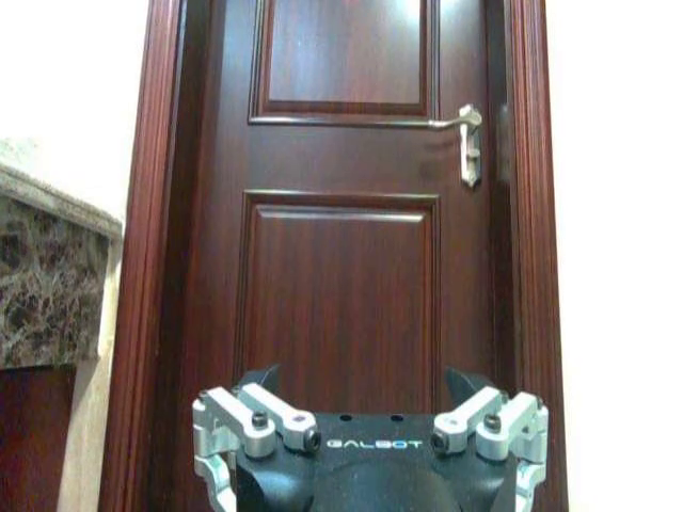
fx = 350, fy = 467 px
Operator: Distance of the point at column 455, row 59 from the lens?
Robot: 81.3 cm.
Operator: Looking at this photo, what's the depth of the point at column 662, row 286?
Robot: 64.6 cm.
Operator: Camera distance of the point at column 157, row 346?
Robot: 65.5 cm.
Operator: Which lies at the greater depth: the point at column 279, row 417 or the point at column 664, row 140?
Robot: The point at column 664, row 140.
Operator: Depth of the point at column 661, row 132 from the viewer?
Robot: 68.3 cm.
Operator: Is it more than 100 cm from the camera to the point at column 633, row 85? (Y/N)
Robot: N.
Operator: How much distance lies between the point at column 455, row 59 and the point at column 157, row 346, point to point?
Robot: 79.8 cm.
